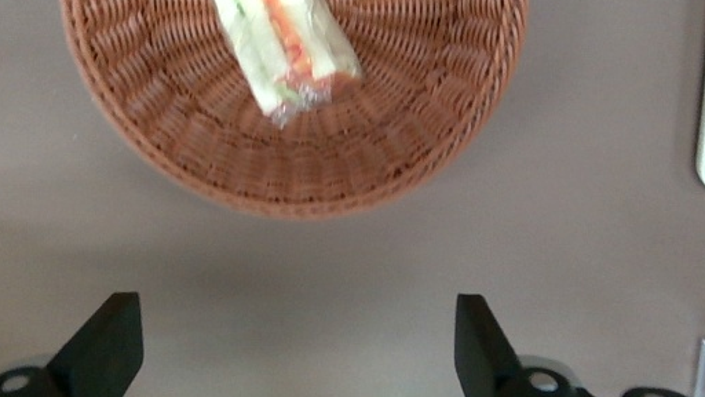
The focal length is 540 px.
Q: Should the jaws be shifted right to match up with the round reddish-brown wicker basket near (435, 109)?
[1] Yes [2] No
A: [1]
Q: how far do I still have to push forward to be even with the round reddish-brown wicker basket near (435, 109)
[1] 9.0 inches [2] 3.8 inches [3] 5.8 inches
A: [1]
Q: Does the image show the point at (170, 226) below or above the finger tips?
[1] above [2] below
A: [1]
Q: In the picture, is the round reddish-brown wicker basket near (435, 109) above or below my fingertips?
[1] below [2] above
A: [2]
